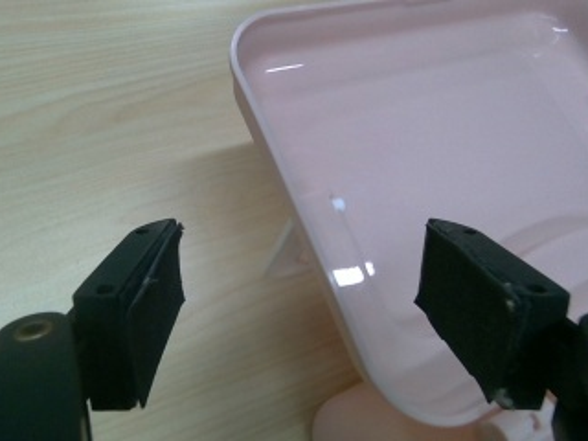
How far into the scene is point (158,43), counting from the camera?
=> The distance between the camera and point (158,43) comes out to 25 centimeters.
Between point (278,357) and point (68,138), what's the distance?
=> From point (278,357) to point (68,138) it is 17 centimeters.
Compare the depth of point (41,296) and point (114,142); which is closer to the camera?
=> In the comparison between point (41,296) and point (114,142), the closer to the camera is point (41,296).
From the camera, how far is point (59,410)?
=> Seen from the camera, point (59,410) lies at a depth of 5 centimeters.
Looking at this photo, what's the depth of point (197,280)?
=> The camera sees point (197,280) at a depth of 22 centimeters.
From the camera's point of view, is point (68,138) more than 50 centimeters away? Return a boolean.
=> false
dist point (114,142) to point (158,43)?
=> Point (158,43) lies at a distance from point (114,142) of about 7 centimeters.
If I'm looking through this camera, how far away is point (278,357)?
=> The depth at point (278,357) is 23 centimeters.
